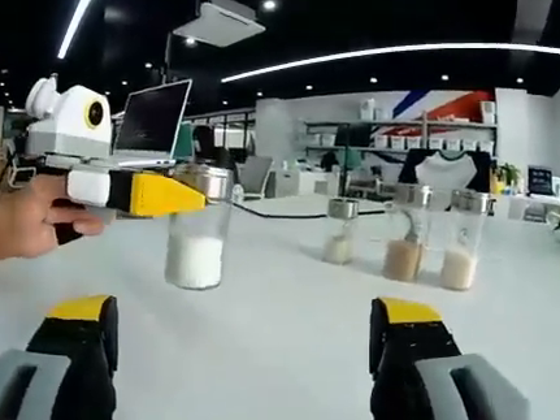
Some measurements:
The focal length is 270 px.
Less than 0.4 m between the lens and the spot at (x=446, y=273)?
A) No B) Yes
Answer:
B
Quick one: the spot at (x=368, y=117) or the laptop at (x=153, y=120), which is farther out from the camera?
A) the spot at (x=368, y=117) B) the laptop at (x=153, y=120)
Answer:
A
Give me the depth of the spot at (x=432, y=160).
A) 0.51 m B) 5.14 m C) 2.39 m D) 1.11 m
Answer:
D
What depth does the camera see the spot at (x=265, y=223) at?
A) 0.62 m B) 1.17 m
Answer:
A
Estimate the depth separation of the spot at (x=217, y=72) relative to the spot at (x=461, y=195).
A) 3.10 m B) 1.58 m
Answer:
B
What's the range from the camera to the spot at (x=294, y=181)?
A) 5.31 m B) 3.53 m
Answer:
B
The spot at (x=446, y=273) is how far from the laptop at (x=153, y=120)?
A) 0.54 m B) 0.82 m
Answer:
B
